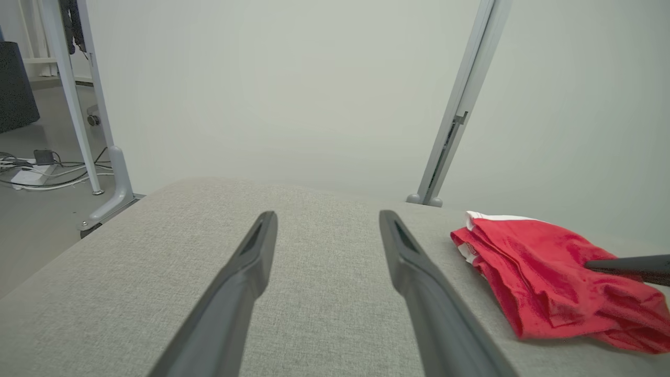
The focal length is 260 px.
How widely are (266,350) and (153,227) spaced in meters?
0.22

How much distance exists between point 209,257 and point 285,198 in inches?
6.49

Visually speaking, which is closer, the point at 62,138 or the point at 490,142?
the point at 490,142

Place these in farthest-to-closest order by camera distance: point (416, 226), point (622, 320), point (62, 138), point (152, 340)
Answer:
point (62, 138), point (416, 226), point (622, 320), point (152, 340)

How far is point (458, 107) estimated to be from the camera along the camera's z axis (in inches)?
26.90

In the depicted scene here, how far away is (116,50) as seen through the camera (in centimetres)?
66.9

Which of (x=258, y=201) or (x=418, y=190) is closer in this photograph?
(x=258, y=201)

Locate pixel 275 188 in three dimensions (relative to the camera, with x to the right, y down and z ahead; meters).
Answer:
(-0.105, -0.020, 0.441)

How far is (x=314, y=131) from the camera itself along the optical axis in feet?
2.44

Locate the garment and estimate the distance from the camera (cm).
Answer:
(545, 272), 23.3 cm

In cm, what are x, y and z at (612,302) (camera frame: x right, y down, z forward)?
(23.9, 8.9, 21.0)

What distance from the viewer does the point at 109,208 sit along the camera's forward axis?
2.741 feet

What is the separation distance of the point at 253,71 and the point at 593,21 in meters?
0.84

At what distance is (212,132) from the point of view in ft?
2.52

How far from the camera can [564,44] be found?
0.59 meters

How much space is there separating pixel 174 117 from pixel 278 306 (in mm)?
764

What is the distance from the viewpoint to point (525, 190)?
2.542ft

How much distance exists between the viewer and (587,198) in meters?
0.77
